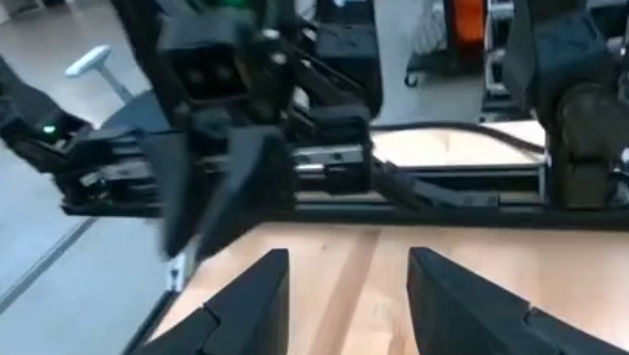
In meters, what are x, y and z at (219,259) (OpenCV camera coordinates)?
(-0.102, 0.088, 0.499)

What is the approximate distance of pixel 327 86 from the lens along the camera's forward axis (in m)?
0.329

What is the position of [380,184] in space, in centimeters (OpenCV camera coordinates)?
(6.2, 0.7, 44.7)

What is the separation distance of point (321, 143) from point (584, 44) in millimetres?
204

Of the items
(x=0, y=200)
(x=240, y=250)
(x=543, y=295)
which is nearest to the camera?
(x=543, y=295)

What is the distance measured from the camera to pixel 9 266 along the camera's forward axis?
2.093m

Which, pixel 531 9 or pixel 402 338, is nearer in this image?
pixel 531 9

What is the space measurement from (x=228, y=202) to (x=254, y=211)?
2.2 centimetres

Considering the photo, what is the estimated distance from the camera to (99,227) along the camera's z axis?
221.9cm

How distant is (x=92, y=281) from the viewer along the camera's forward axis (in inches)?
73.83

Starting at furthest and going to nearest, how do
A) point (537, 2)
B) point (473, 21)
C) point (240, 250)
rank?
1. point (473, 21)
2. point (240, 250)
3. point (537, 2)

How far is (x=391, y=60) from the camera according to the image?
110.56 inches

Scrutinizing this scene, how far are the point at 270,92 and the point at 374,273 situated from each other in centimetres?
20.8

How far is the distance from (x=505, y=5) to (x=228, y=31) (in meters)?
1.853

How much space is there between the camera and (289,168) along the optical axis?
0.903 feet

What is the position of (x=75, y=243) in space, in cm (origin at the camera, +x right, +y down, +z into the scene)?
(-111.8, 30.7, 214.6)

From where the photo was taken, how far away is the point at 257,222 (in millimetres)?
268

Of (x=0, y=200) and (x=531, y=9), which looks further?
(x=0, y=200)

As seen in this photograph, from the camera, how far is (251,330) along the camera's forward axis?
65mm

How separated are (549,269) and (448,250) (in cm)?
8.2

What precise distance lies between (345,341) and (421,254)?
297mm

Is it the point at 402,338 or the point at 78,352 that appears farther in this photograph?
the point at 78,352

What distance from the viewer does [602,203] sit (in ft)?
1.278
